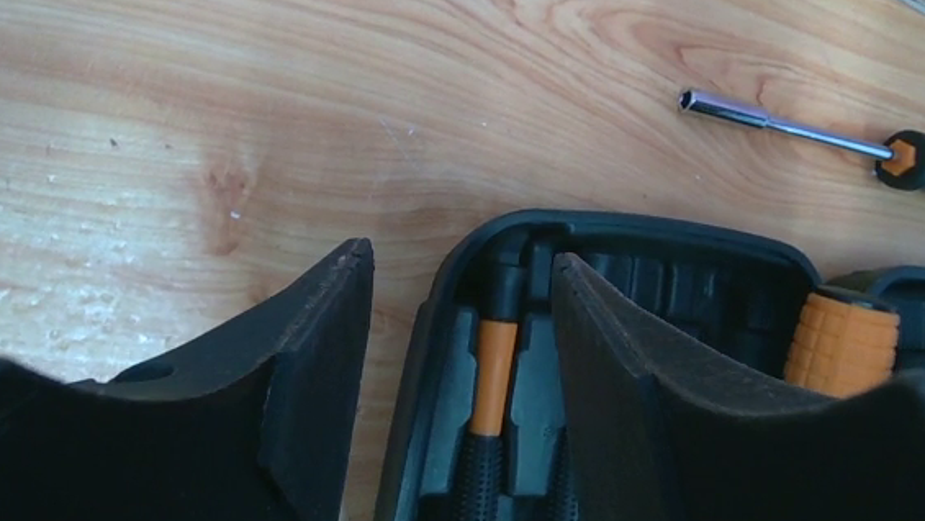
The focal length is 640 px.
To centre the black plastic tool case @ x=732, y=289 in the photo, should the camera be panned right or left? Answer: right
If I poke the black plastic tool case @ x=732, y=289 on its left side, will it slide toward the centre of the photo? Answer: no
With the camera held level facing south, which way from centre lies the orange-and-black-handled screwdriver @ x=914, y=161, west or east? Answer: west
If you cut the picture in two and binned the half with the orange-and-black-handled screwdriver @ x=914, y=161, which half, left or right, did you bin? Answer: right
